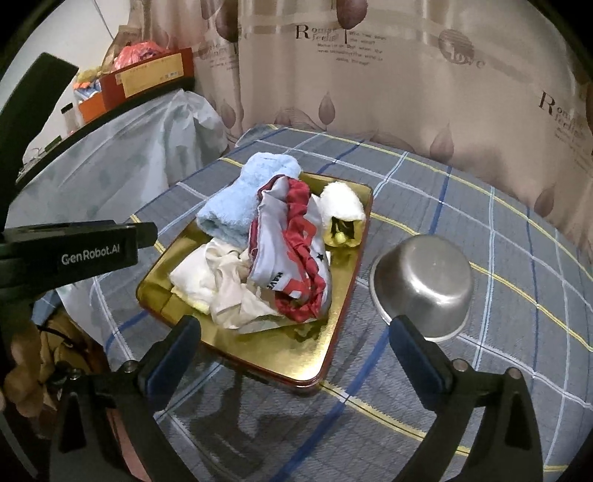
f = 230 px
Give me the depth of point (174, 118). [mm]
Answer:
636mm
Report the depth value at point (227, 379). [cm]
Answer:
16.6cm
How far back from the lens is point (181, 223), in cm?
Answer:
30.7cm
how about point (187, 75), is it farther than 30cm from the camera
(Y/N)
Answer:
Y
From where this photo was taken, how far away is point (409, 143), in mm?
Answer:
419mm
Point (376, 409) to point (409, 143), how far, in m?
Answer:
0.496m
